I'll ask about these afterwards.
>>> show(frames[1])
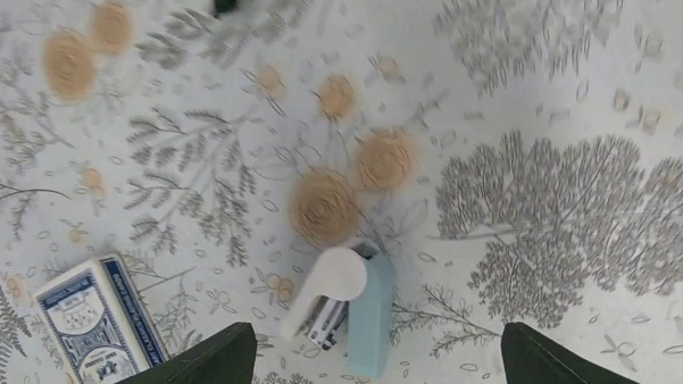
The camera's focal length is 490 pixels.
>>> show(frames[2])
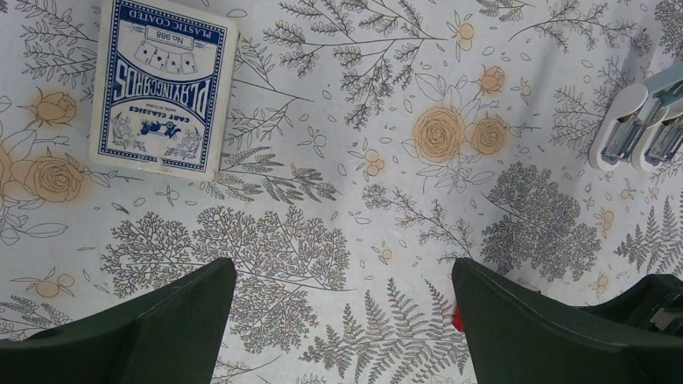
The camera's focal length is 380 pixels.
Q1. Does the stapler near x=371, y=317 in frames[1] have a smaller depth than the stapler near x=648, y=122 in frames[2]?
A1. yes

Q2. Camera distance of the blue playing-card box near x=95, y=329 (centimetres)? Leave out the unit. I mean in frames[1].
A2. 29.8

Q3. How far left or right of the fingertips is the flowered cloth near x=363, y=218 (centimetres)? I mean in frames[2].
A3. 1.1 to the right

